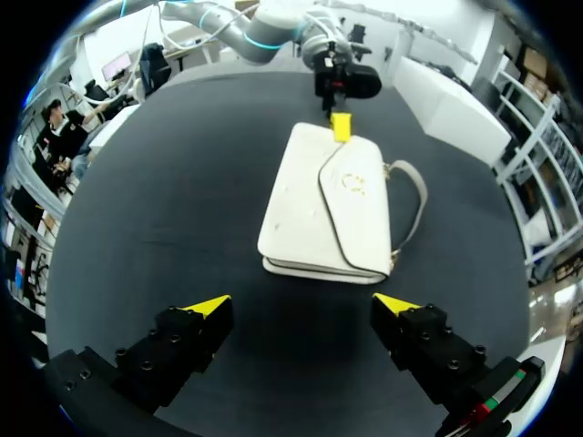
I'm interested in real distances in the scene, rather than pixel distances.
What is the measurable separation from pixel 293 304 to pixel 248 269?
6.5 cm

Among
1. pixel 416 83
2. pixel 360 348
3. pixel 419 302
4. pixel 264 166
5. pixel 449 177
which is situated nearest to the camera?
pixel 360 348

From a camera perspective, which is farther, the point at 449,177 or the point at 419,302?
the point at 449,177

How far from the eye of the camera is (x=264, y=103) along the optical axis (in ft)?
1.267

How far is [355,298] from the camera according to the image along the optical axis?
0.206 m

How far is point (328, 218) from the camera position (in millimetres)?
184

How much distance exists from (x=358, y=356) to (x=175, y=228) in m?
0.285

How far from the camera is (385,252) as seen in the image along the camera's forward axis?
0.175m

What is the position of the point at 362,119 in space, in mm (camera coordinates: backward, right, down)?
(-376, 139, -244)

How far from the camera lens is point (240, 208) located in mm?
250

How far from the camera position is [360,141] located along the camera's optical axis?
0.245 metres

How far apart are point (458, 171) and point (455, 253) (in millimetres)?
237

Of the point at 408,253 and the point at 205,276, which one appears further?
the point at 408,253

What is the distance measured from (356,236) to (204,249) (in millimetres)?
179

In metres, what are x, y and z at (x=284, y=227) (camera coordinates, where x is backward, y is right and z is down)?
(-0.177, -0.015, 0.000)

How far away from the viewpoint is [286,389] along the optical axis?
15.3 centimetres

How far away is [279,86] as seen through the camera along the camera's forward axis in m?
0.442
